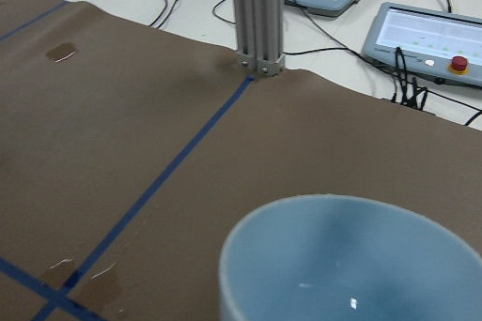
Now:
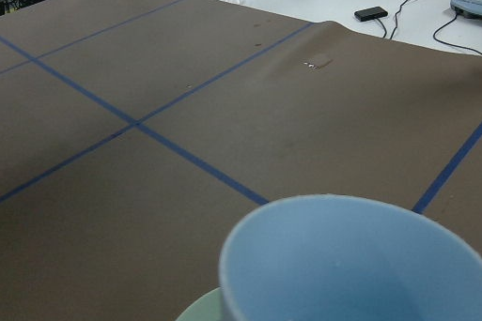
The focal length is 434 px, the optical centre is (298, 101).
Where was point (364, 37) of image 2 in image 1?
[120, 21]
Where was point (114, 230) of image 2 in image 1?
out of view
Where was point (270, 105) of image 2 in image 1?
out of view
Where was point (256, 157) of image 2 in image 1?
out of view
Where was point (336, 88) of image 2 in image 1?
[73, 87]
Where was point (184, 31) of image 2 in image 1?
out of view
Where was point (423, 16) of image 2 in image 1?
out of view
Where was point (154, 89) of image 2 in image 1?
out of view
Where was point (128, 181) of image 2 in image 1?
out of view
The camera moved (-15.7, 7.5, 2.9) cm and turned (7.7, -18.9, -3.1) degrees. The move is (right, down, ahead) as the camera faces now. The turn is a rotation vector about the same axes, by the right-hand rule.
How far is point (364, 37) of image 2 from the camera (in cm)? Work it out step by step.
Match in image 1: (120, 21)
Lens distortion: small
Without the rotation = (120, 21) rotated by (-7.7, 18.9, 3.1) degrees = (276, 79)
Shift in x = 276 - 364 = -88 px
Pixels from centre = 276 - 298 = -22 px
Depth = (focal length × move right - pixels from centre × move ahead) / shift = (434 × (-15.7) - (-22) × 2.9) / (-88) = (-6813.8 - (-63.8)) / (-88) = -6750 / (-88) = 76.7 cm
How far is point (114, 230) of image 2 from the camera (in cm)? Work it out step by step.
Match in image 1: out of view, so can't triangulate
Depth by eye ≈ 45.3 cm
